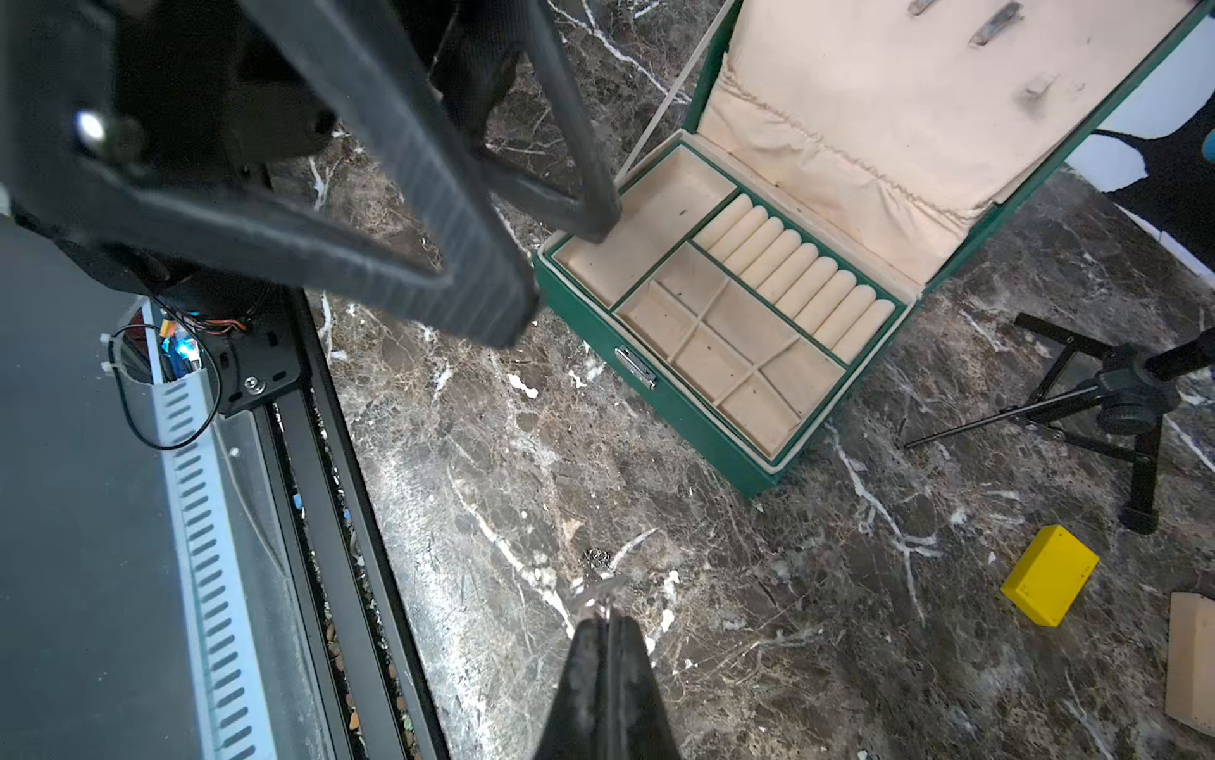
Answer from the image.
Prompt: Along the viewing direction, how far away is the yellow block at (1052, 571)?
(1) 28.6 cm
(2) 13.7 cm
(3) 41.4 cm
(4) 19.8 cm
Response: (1) 28.6 cm

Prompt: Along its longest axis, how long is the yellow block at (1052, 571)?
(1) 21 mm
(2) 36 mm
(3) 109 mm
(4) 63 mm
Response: (4) 63 mm

